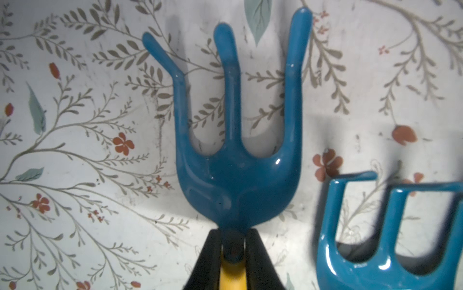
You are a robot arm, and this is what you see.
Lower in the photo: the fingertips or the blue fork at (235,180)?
The fingertips.

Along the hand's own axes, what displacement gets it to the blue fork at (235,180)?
Right 0.3 cm, up 2.7 cm, forward 1.5 cm.

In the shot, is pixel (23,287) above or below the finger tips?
Below.

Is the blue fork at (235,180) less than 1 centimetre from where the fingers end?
No.

